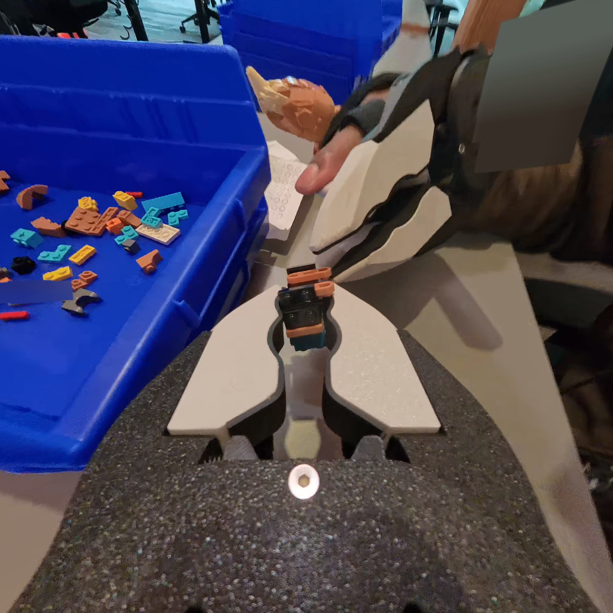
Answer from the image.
Behind pixel (32, 194), at a greater camera distance, sits pixel (106, 18), by 113 inches.
The distance separating the pale table seen at (464, 365) and pixel (235, 366) is roughly 8 inches.
The pale table seen at (464, 365) sits 9 inches from the camera.
Between pixel (341, 306) and pixel (95, 138), the lens is nearest to pixel (341, 306).
